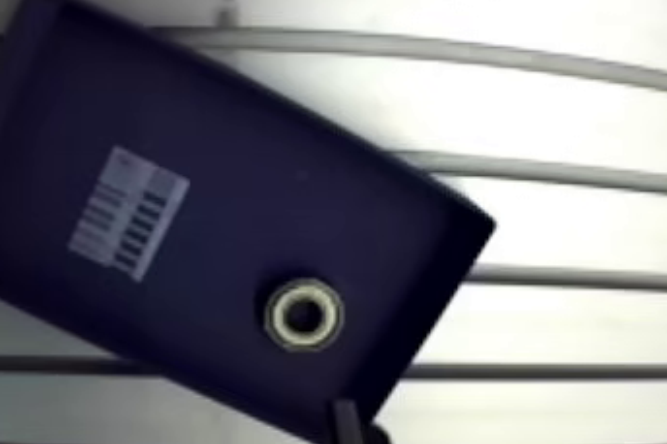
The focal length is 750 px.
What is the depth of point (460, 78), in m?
0.30
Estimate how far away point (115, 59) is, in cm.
28.6
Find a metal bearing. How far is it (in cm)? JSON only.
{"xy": [303, 307], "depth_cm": 32.6}
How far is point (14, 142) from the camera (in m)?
0.30
